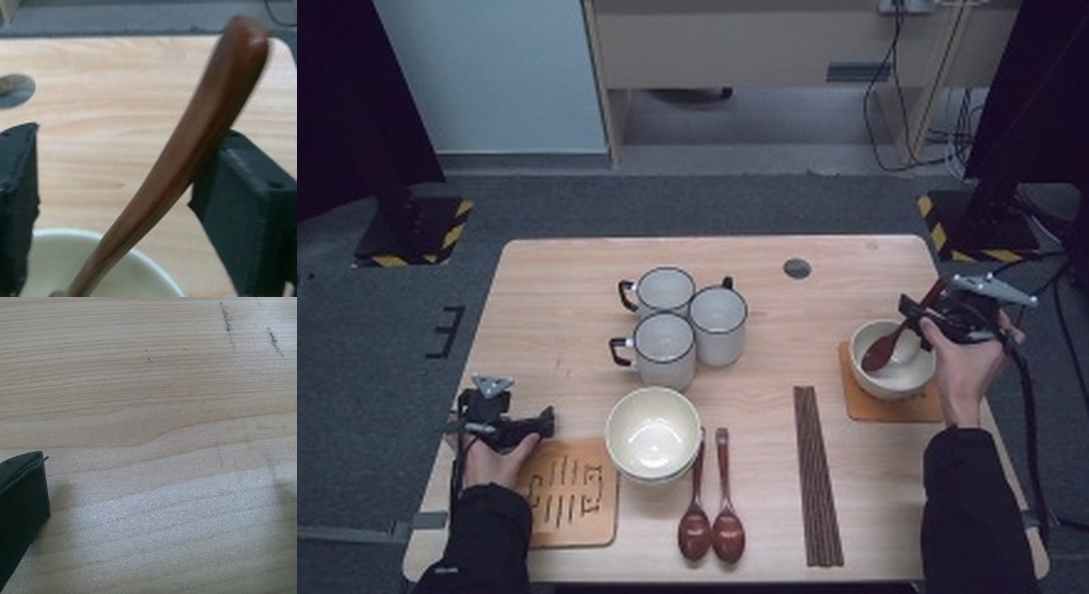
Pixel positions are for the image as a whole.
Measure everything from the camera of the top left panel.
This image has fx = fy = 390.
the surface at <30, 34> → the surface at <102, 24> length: 28.5 centimetres
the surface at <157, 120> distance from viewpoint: 30.8 centimetres
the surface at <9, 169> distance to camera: 7.7 centimetres
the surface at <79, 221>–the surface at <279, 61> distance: 22.7 centimetres
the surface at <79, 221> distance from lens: 24.8 centimetres
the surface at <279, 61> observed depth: 35.5 centimetres
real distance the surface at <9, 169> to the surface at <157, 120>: 23.5 centimetres
